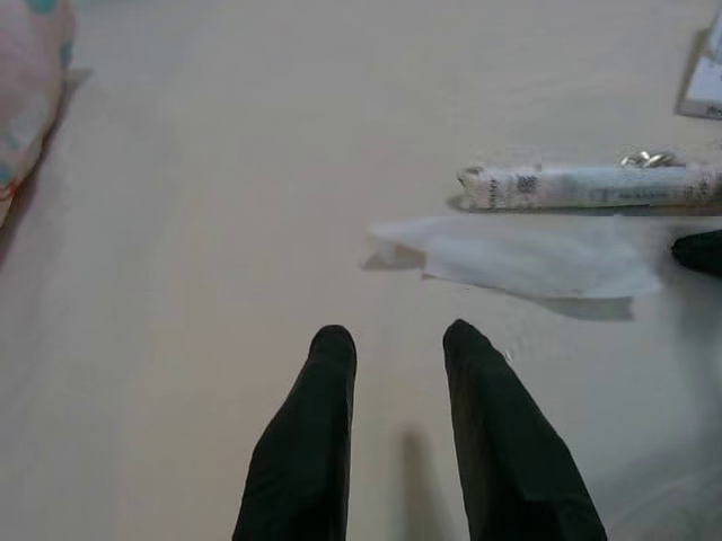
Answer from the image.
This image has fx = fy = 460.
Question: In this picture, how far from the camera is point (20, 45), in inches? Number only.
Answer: 11.9

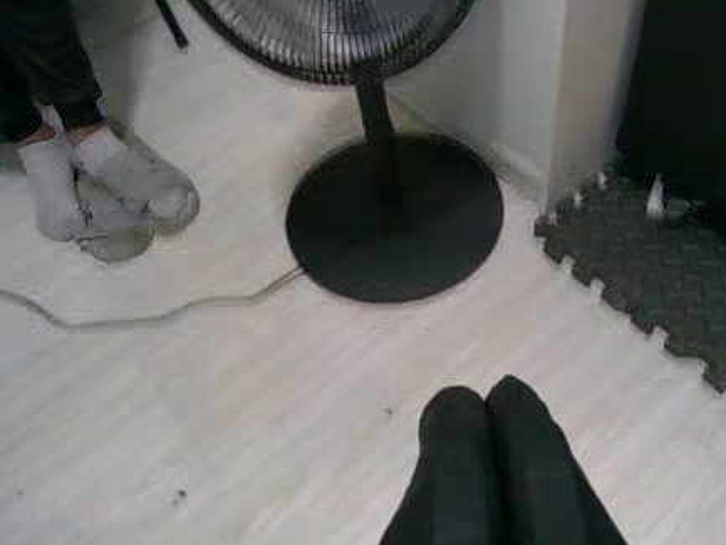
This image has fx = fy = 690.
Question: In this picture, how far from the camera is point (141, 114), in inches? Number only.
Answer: 48.6

